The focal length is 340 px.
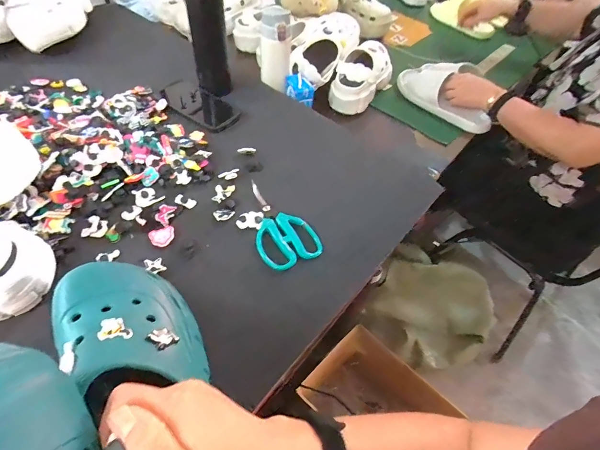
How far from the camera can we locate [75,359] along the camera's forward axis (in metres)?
0.259

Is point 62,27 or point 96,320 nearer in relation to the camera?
point 96,320

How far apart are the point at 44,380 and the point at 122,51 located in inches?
32.99

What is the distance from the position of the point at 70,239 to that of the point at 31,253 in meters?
0.074

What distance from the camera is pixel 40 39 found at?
27.94 inches

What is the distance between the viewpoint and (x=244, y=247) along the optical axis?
18.03 inches

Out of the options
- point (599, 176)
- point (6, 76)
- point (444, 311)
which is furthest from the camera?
point (444, 311)

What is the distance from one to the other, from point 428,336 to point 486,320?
0.623 ft

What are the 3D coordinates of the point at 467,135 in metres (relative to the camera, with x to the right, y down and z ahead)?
(0.416, -0.223, 0.854)

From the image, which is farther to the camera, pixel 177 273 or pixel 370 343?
pixel 370 343

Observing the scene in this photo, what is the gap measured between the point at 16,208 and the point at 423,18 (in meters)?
1.430

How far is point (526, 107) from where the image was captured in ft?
2.433

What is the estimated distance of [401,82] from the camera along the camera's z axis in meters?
0.933

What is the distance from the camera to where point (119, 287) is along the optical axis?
0.323 metres

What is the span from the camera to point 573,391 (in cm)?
112.6

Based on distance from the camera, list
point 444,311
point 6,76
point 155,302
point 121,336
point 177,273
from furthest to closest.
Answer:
point 444,311, point 6,76, point 177,273, point 155,302, point 121,336

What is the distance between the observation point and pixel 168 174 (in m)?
0.522

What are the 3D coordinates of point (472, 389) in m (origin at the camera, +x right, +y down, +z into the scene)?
(0.569, 0.545, 1.137)

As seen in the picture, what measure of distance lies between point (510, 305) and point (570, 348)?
0.829ft

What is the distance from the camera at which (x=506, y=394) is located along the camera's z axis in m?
1.117

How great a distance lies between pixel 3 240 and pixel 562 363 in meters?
1.536

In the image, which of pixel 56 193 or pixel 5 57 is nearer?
pixel 56 193

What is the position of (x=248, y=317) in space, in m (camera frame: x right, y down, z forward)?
(-0.064, 0.115, 0.428)
